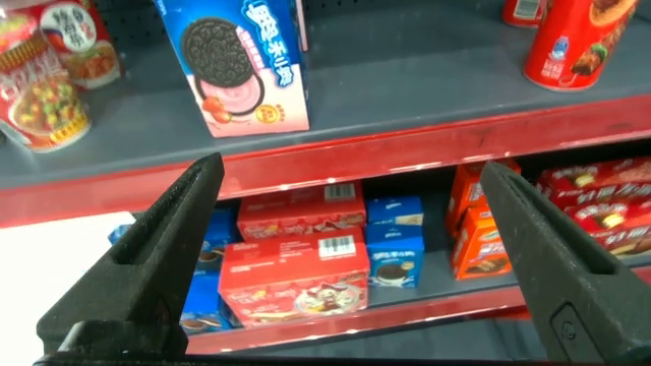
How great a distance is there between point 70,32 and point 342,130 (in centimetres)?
34.2

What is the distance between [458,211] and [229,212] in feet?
1.475

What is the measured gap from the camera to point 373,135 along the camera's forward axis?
0.318 meters

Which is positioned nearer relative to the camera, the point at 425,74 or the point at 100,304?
the point at 100,304

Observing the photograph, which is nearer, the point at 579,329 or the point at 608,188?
the point at 579,329

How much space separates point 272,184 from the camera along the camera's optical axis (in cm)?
33.9

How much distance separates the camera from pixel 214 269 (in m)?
0.646

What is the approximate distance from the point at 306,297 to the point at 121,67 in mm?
454

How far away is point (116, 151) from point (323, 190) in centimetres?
36.9

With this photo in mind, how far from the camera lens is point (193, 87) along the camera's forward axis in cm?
30.3

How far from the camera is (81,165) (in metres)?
0.329

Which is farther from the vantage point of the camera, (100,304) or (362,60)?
(362,60)

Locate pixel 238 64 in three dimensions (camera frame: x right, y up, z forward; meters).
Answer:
(-0.075, 0.106, 0.285)

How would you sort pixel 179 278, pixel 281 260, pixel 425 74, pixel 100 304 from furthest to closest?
pixel 281 260
pixel 425 74
pixel 179 278
pixel 100 304

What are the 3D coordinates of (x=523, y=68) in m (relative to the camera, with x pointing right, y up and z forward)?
(0.217, 0.130, 0.357)

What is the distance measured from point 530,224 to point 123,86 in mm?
477

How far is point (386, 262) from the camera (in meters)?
0.609

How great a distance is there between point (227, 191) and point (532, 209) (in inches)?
11.45

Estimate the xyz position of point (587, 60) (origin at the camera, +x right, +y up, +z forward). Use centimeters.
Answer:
(25.1, 12.1, 31.0)

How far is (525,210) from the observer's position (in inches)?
4.12

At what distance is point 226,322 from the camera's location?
0.602 m

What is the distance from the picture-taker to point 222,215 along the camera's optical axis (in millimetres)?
677

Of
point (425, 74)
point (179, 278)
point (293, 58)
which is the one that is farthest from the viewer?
point (425, 74)
